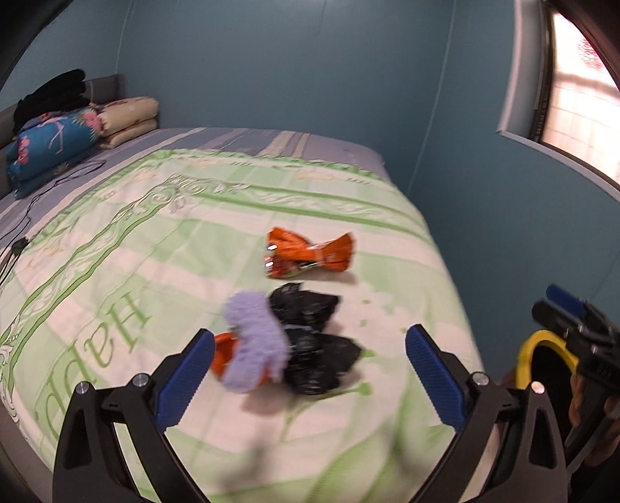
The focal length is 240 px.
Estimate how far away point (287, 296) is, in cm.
24.9
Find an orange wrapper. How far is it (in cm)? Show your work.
Location: (289, 254)
Edges: (266, 252), (350, 259)
Apparent size = √((350 - 266)² + (259 - 252)²) = 84 px
Real size ≈ 11.9 cm
Depth = focal length · real size / apparent size = 240 · 11.9 / 84 = 34.0 cm
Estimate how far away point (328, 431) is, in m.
0.173
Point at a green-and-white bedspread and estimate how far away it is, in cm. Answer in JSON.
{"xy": [138, 264], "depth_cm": 30.4}
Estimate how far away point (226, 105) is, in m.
1.366
